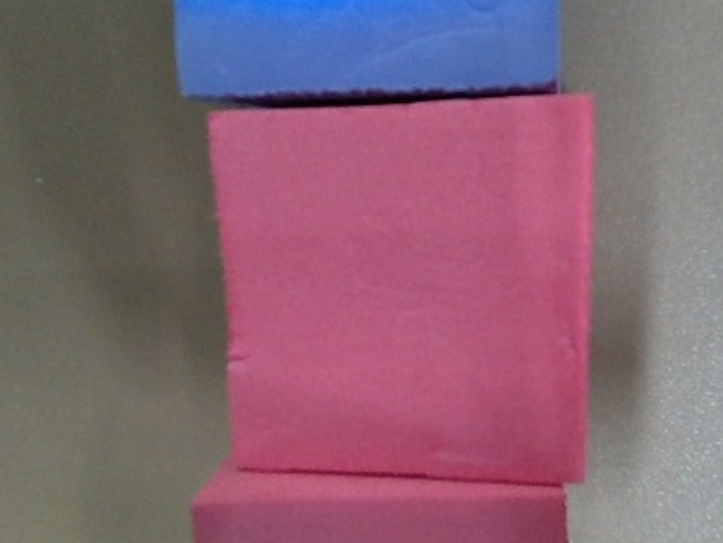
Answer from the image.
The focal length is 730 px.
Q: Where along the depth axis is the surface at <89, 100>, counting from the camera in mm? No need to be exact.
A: Approximately 182mm.
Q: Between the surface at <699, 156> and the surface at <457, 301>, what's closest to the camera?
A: The surface at <457, 301>.
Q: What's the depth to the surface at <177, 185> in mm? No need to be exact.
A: Approximately 180mm.
